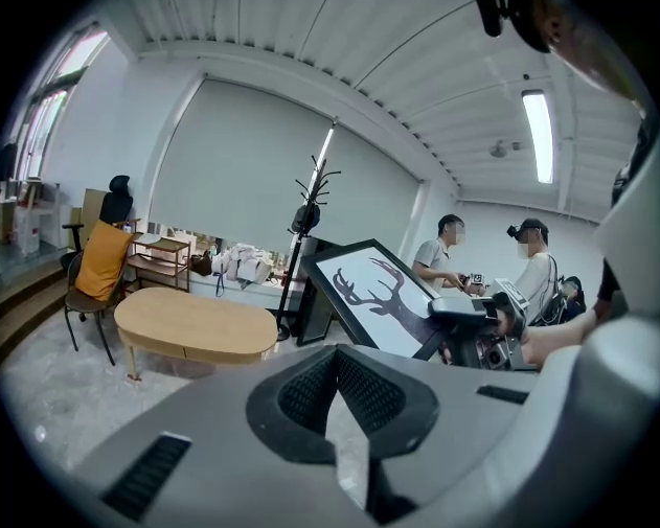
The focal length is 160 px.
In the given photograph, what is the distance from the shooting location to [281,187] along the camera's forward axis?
1.590 m

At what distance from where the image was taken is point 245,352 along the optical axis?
64.5cm

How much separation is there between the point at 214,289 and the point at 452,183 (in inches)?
148.89

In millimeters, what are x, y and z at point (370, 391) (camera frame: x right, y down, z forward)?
(21, 68, 68)

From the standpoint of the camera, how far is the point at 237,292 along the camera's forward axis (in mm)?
1528

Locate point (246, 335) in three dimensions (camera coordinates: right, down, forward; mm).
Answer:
(-463, 392, 769)

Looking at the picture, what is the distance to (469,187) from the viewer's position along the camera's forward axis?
210.4 centimetres

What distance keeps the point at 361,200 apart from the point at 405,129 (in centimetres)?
117.9

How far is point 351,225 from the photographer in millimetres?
1972

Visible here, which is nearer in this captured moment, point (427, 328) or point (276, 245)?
point (427, 328)

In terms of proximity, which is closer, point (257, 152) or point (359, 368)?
point (359, 368)

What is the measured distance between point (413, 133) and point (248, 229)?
245.4 cm

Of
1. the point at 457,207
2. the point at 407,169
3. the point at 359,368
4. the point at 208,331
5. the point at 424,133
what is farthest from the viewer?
the point at 457,207

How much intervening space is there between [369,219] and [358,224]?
195mm

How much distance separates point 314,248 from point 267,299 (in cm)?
81.5

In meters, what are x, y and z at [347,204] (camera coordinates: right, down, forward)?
(0.219, -0.742, 1.878)

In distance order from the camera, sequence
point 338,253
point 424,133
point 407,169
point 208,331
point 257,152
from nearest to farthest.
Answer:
1. point 338,253
2. point 208,331
3. point 257,152
4. point 424,133
5. point 407,169

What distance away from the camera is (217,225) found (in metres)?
1.452

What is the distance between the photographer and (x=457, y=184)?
2.193 metres

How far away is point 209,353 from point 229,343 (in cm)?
11.1

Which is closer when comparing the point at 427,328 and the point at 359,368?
the point at 359,368

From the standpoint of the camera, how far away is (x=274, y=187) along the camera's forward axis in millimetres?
1562

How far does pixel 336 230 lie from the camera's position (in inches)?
75.32
